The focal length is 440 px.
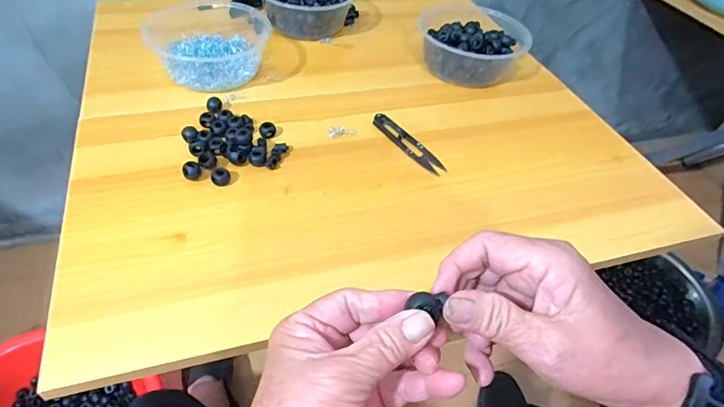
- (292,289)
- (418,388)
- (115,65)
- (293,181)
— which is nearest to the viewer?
(418,388)

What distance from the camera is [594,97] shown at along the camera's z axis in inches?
42.08

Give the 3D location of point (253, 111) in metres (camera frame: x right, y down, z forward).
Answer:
(-0.121, -0.102, 0.486)

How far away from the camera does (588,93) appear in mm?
1052

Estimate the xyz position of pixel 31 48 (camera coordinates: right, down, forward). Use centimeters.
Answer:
(-49.3, -23.0, 63.5)

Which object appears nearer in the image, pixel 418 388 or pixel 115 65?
pixel 418 388

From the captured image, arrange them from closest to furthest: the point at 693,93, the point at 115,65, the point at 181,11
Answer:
1. the point at 115,65
2. the point at 181,11
3. the point at 693,93

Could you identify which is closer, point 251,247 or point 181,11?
point 251,247

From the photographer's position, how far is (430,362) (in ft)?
0.712

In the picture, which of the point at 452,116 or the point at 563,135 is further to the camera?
the point at 452,116

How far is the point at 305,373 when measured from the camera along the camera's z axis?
0.648ft

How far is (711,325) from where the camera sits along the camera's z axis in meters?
0.840

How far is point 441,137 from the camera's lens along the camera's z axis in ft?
1.569

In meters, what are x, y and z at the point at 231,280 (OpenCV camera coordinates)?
(-0.104, 0.061, 0.347)

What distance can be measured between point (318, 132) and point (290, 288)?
0.624ft

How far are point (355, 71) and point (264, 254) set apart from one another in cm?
30.6

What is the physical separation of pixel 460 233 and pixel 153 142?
1.007 feet

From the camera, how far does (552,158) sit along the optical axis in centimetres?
47.7

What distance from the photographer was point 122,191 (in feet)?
1.267

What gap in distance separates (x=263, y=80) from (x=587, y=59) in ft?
2.546

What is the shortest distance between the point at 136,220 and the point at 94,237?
0.035 m

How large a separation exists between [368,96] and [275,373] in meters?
0.381

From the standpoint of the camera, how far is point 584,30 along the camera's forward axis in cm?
93.9
